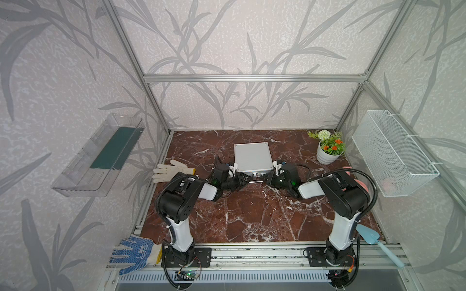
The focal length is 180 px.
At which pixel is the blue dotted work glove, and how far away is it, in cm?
(137, 251), 76.5 cm
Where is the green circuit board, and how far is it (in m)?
(192, 274), 0.712 m
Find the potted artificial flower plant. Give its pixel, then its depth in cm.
(331, 146), 94.2 cm
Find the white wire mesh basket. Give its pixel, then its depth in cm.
(404, 172), 61.9 cm
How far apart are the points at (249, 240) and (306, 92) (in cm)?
85.6
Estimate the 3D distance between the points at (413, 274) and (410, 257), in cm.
6.0
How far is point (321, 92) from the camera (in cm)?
105.9
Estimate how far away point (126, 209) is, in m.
0.859
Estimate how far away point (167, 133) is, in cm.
124.9
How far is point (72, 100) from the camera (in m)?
0.591
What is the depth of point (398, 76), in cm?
79.5
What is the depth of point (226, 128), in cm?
126.6
